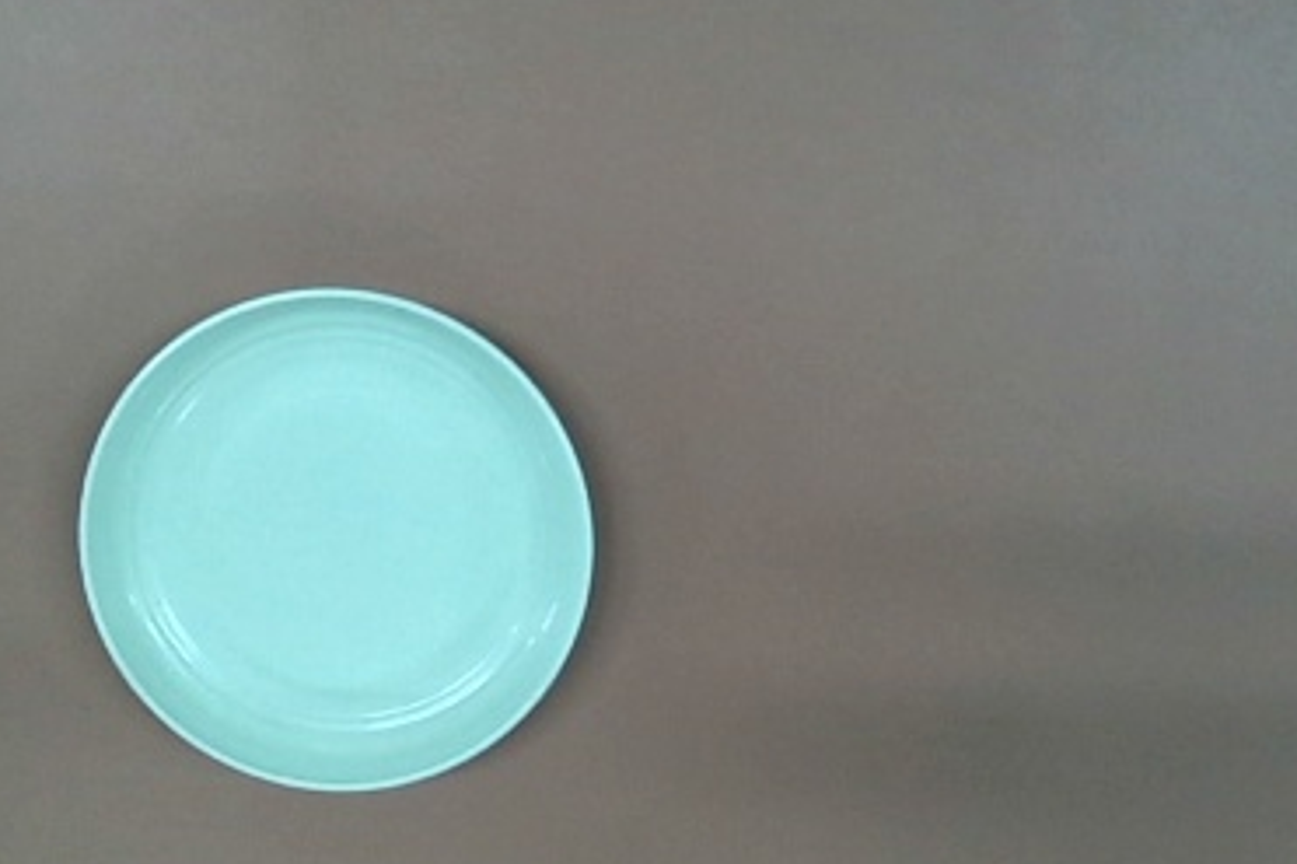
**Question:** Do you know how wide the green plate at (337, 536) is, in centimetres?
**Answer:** 19.7

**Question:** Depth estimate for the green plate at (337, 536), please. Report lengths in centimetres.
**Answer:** 53.9

